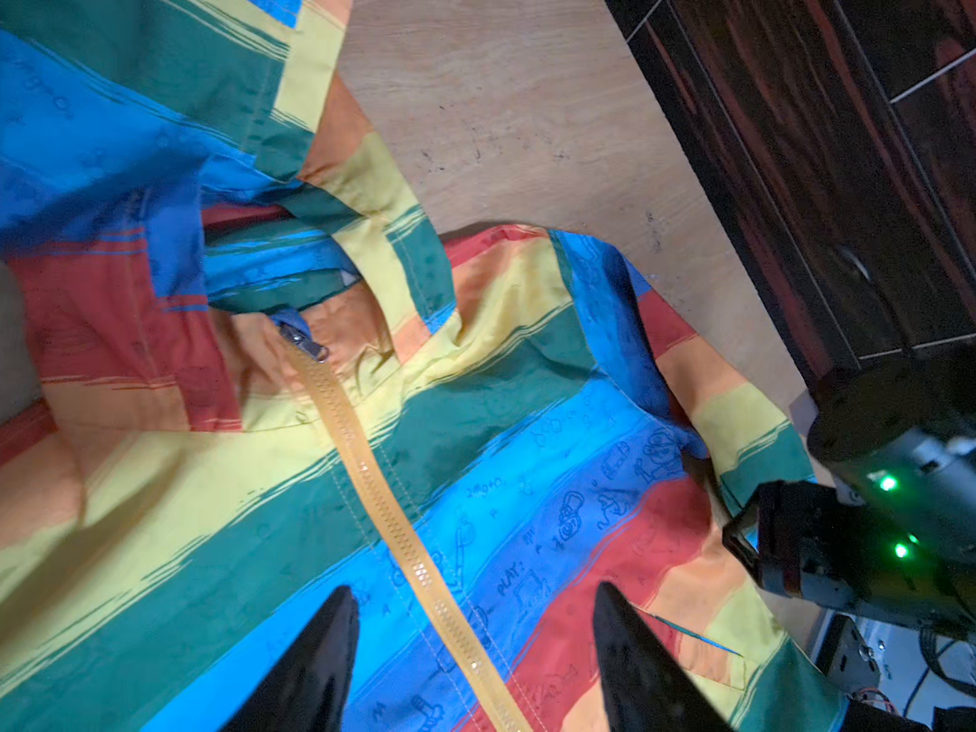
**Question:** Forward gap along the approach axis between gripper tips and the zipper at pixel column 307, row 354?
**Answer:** 0.147 m

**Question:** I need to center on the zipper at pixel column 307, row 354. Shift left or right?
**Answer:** Left

